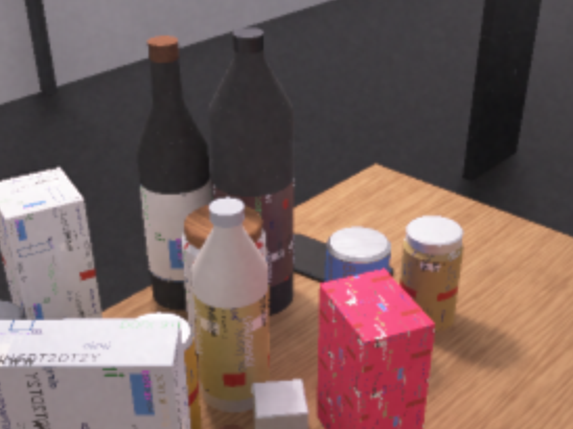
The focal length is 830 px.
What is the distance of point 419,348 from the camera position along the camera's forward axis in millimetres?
675

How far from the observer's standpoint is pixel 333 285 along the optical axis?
717 mm

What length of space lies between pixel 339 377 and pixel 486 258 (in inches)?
15.55

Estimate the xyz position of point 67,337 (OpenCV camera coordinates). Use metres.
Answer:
(-0.154, 0.087, 0.579)

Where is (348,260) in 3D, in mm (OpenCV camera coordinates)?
(61, 45, 822)

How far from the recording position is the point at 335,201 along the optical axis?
1173 mm

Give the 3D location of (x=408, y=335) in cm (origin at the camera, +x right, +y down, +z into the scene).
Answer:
(9.8, 9.7, 66.3)

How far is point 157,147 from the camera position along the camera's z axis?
85.8 centimetres

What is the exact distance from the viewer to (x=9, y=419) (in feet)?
1.891

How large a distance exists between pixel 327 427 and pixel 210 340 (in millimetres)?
138

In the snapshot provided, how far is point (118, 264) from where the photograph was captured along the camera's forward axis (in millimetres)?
2401

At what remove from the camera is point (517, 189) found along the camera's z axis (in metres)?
2.790

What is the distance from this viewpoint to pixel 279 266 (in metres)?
0.915

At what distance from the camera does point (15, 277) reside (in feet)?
2.532
